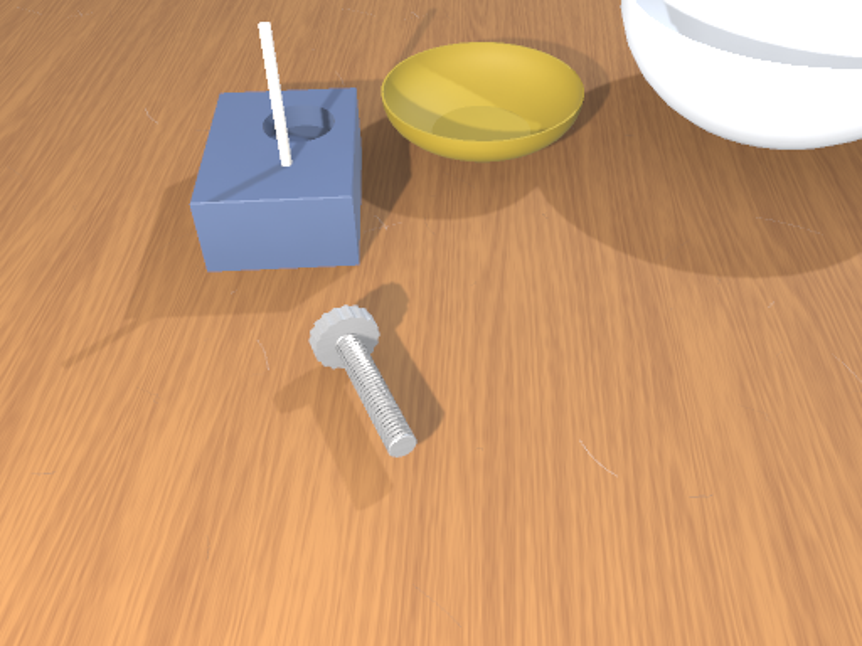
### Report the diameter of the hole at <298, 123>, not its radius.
about 31 millimeters

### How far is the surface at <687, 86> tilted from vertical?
about 21 deg

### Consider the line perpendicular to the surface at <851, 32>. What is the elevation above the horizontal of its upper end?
about 40 deg

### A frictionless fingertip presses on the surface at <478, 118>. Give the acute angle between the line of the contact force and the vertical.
about 0 deg

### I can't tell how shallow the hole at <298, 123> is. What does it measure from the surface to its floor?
about 10 millimeters

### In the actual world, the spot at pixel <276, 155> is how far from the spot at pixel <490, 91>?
about 138 millimeters

